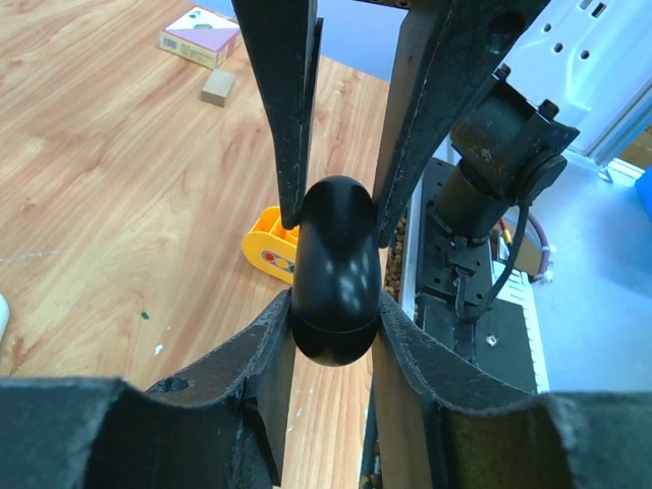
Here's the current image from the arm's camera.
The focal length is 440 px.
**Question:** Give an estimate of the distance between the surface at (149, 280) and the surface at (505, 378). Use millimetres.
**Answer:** roughly 269 millimetres

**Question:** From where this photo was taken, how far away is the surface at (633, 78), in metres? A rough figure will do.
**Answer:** roughly 0.58 metres

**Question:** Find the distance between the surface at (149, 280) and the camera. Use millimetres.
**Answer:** roughly 297 millimetres

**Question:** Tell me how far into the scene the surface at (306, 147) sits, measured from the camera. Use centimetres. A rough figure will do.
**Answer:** roughly 12 centimetres

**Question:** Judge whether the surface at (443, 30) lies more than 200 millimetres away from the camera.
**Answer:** no

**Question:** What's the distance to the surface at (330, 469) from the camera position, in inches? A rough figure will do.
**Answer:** roughly 10 inches

